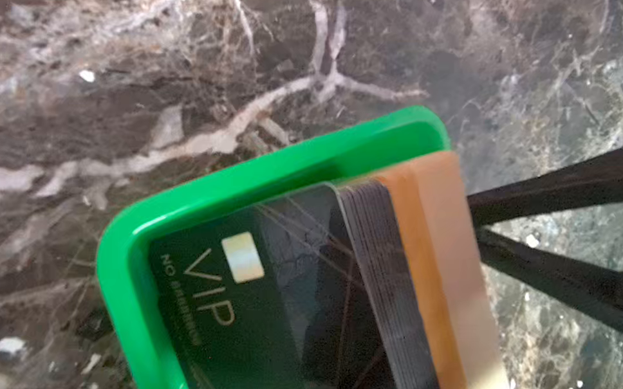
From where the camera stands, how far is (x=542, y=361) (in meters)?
0.215

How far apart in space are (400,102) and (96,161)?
11.1cm

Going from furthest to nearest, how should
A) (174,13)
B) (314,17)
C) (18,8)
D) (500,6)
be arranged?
1. (500,6)
2. (314,17)
3. (174,13)
4. (18,8)

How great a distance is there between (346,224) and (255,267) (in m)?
0.026

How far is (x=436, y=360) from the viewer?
11.6cm

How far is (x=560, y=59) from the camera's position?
0.227 m

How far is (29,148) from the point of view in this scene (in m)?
0.105

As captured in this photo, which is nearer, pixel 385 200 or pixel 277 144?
pixel 385 200

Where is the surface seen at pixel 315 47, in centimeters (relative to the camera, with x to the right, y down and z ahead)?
(0.1, -4.8, 15.1)

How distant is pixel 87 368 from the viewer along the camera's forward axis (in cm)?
11.1

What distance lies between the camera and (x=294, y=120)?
0.146 meters

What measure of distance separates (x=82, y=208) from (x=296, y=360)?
67 millimetres

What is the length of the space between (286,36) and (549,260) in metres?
0.116

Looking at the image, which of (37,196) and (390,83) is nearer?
(37,196)

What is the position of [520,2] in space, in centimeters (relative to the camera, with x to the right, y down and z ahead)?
(9.7, -8.4, 21.1)

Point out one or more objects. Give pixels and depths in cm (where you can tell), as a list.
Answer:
- black VIP card (211, 320): 11.5 cm
- green tray (130, 254)

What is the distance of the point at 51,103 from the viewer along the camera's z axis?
10.8 cm

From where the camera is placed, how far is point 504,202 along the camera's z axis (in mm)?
148
